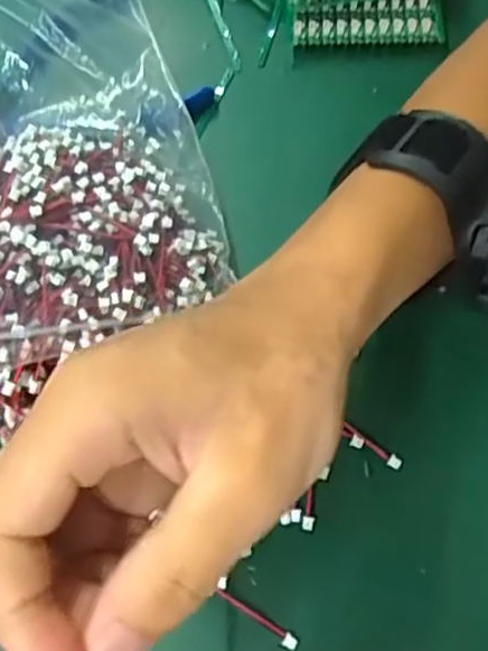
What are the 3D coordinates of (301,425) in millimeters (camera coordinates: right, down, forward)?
(15, 25, 187)

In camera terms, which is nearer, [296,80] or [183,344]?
[183,344]

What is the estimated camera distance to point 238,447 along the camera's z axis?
0.181 metres

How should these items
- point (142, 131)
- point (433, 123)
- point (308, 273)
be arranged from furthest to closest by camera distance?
point (142, 131) > point (433, 123) > point (308, 273)

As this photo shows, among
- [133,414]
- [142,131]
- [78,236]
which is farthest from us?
[142,131]

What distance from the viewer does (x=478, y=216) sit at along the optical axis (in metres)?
0.232

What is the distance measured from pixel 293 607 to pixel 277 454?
0.125m

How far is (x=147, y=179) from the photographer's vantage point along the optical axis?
0.309 metres

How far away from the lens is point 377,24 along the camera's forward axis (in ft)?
1.180

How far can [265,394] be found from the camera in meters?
0.185

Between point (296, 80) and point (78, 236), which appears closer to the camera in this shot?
point (78, 236)

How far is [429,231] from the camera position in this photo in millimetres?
228

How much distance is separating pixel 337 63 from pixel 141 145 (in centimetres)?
11.7

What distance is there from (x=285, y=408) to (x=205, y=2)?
11.42 inches

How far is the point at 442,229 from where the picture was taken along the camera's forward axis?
9.18 inches

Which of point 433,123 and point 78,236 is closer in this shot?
point 433,123

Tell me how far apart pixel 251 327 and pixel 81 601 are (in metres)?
0.081

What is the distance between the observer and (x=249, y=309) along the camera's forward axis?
20.1 centimetres

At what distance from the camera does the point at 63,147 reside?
1.014 feet

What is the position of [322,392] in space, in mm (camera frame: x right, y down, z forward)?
(21, 17, 192)

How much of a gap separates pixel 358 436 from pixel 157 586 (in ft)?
0.436

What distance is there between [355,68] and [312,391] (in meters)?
0.239

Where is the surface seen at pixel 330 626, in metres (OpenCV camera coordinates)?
(0.033, 0.112, 0.281)
